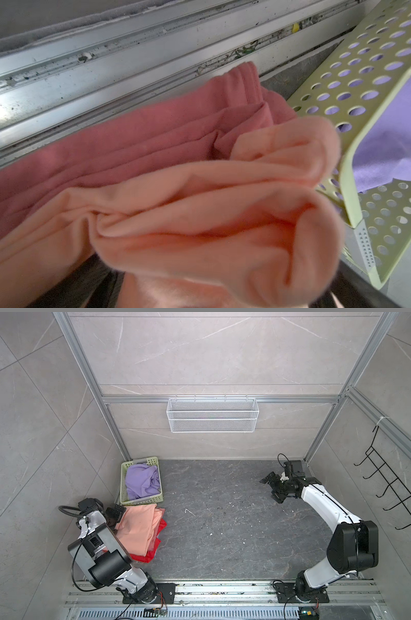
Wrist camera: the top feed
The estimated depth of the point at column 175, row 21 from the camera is 0.13 m.
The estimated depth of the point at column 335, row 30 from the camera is 0.18 m.
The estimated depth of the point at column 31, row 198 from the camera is 0.10 m.
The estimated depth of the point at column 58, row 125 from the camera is 0.12 m.
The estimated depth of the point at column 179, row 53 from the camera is 0.13 m.
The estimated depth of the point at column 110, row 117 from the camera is 0.13 m.
